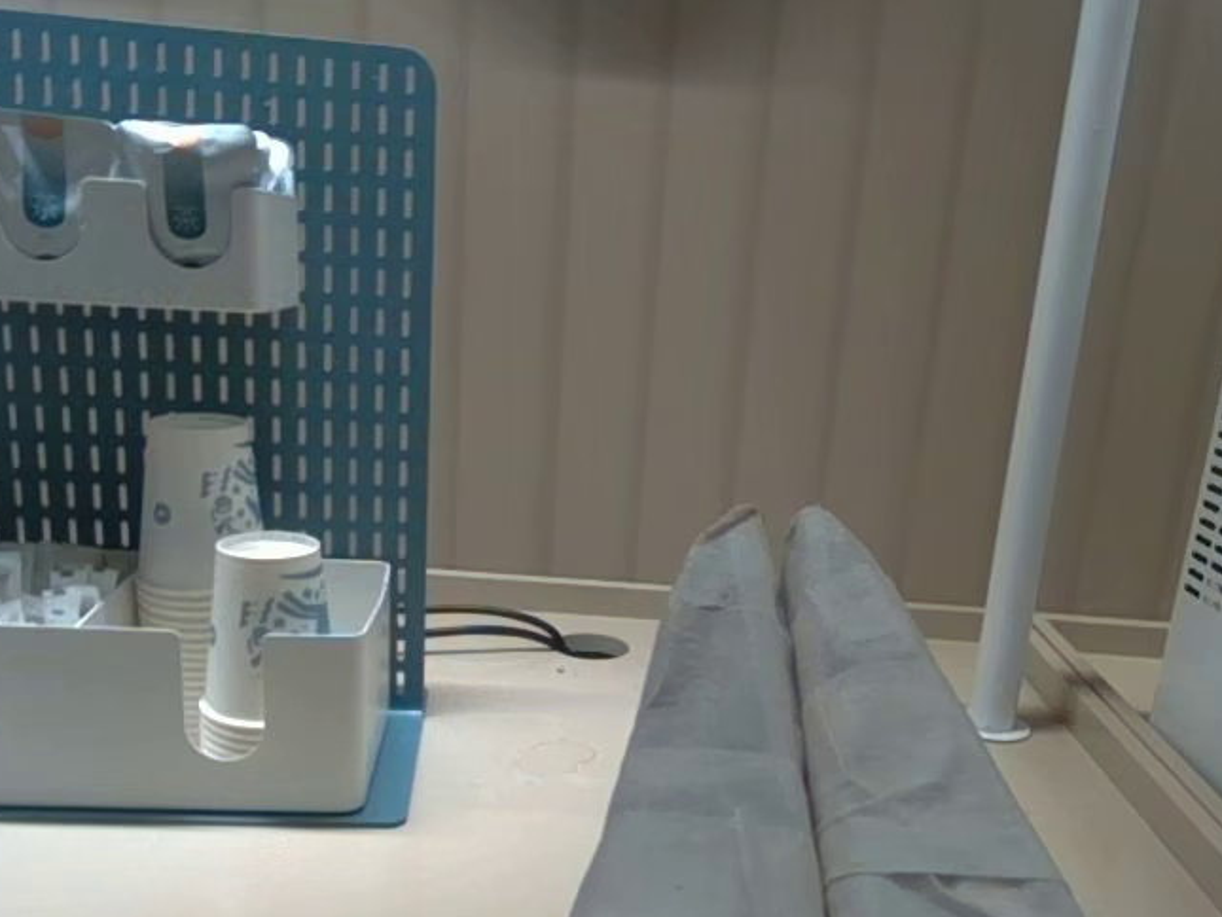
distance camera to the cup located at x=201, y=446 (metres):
0.66
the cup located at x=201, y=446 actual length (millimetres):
97
